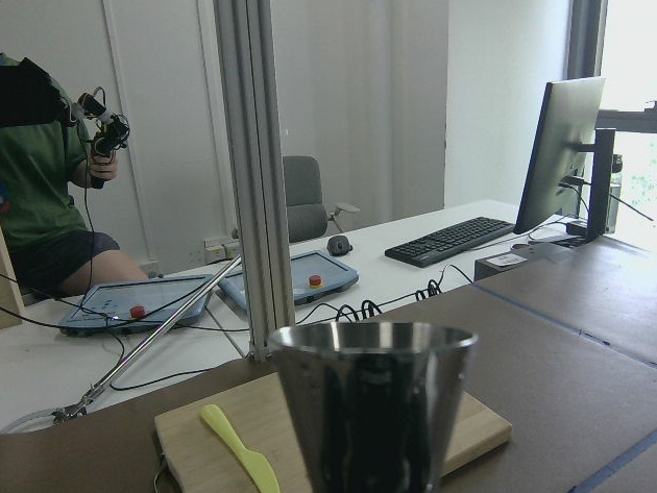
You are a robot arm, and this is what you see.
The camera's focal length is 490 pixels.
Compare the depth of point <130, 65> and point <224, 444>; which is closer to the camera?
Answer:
point <224, 444>
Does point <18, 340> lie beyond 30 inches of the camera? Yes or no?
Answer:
yes
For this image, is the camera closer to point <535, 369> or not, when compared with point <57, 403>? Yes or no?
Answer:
yes
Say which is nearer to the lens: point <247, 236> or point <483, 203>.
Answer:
point <247, 236>
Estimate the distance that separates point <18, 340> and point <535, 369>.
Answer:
around 39.4 inches
